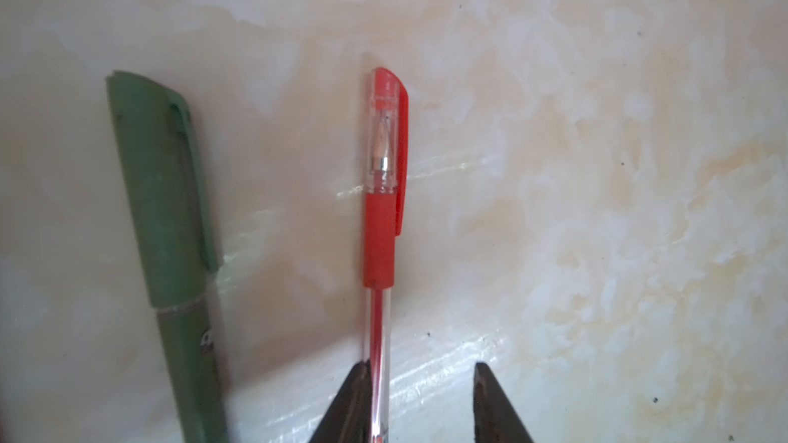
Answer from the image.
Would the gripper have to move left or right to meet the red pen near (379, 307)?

left

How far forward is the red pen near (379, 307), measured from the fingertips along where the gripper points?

27 mm

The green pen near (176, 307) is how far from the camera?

91 mm

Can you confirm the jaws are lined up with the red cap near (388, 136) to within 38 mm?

no

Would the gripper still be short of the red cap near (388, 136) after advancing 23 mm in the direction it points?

yes

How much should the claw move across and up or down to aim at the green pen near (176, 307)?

65 mm left and 19 mm up

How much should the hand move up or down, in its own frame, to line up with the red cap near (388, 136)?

51 mm up

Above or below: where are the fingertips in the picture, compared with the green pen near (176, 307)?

below

